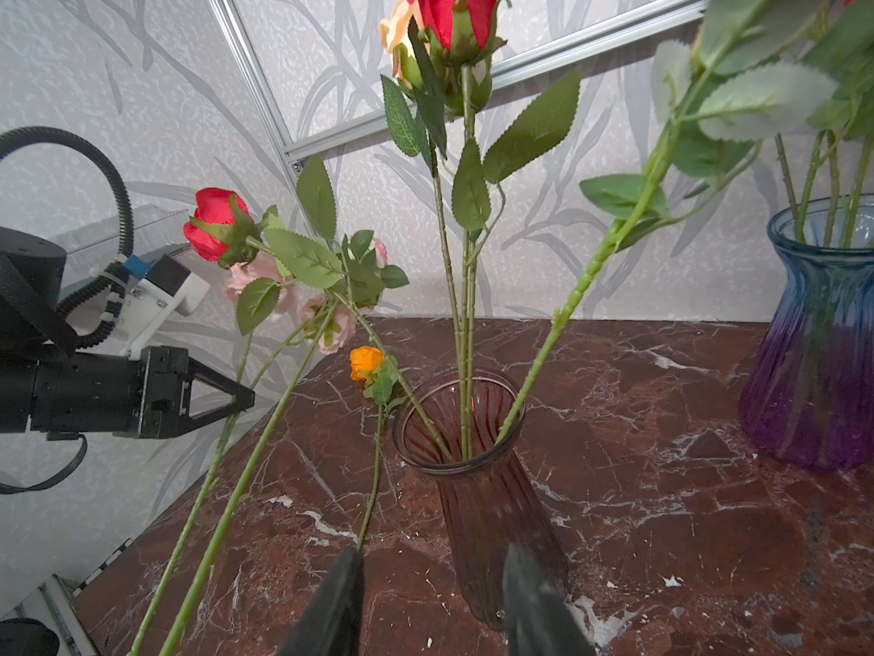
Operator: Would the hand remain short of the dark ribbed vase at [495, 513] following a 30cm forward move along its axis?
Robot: no
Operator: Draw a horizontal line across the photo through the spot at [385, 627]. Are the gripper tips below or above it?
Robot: above
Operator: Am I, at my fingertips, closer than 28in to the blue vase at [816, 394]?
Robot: yes
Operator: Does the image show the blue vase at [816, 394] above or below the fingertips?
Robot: above
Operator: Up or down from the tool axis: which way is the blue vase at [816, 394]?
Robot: down
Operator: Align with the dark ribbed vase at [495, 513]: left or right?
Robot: right
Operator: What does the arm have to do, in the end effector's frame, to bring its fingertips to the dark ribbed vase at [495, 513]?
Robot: right 5.0cm, down 13.9cm, forward 13.4cm
